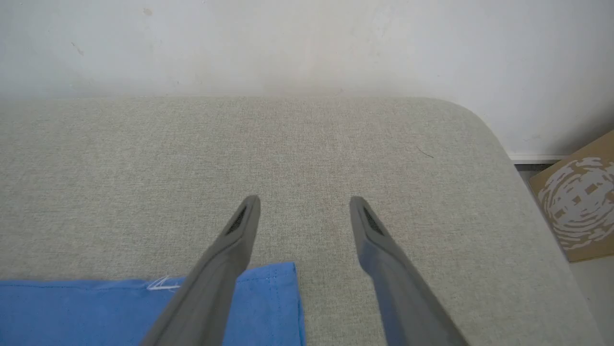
What's the camera depth reading for point (x=267, y=185)?
Answer:
approx. 8.5 in
Along the viewing direction, how far away is point (x=312, y=301)?
Answer:
approx. 6.7 in
please estimate depth for point (x=265, y=136)
Answer:
approx. 9.9 in
